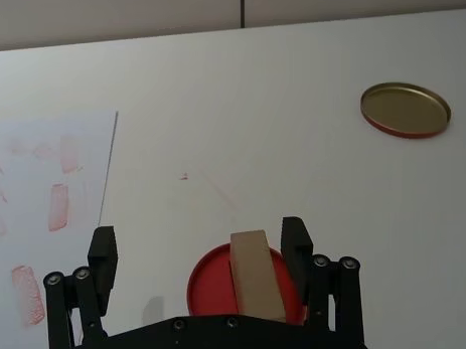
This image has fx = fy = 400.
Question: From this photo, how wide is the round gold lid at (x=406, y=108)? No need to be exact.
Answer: About 3 inches.

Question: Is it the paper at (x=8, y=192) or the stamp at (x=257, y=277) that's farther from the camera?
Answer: Probably the paper.

